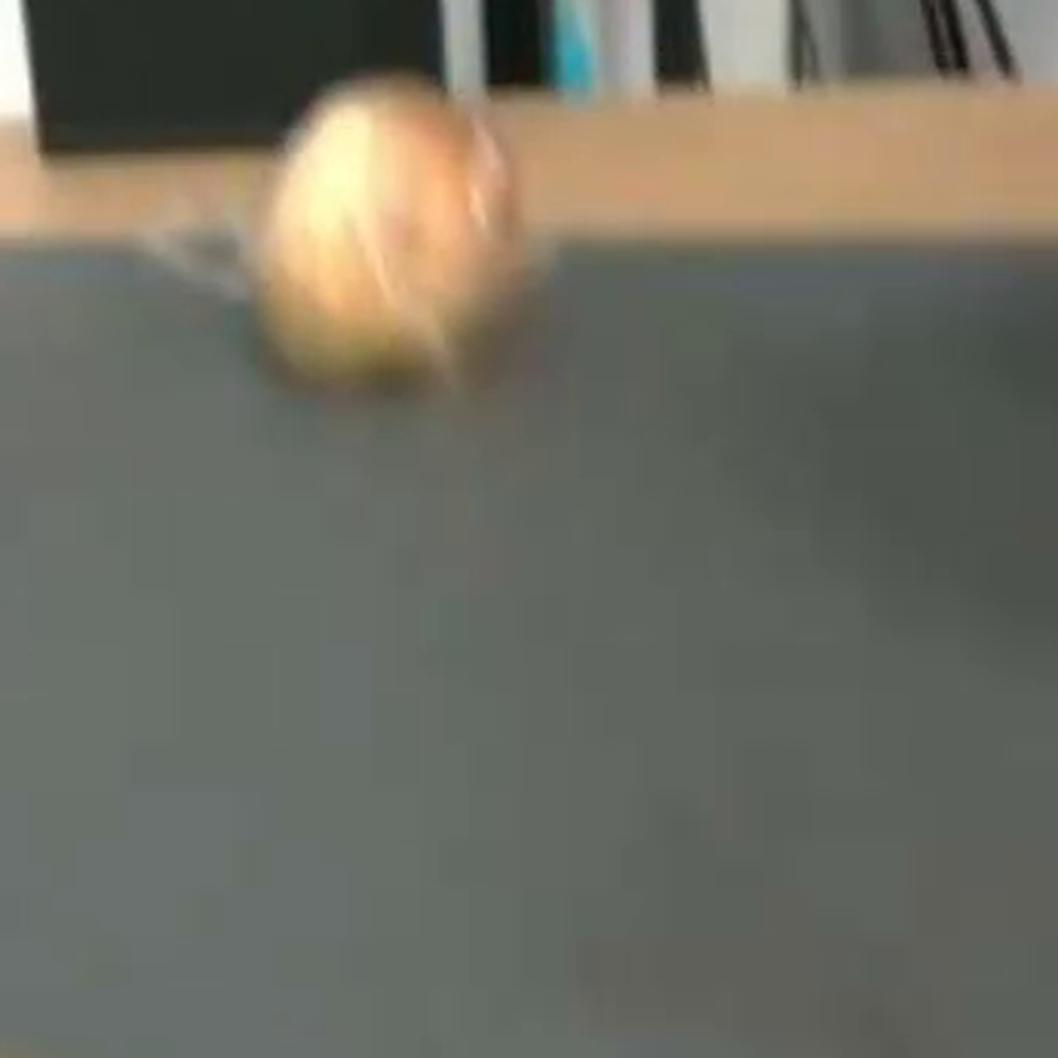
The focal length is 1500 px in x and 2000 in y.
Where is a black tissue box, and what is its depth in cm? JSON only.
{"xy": [191, 23], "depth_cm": 78.3}
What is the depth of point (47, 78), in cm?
82.0
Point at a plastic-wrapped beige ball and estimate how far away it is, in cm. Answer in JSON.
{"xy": [394, 207], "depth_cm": 45.9}
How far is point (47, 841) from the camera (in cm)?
29.9
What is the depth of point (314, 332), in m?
0.465
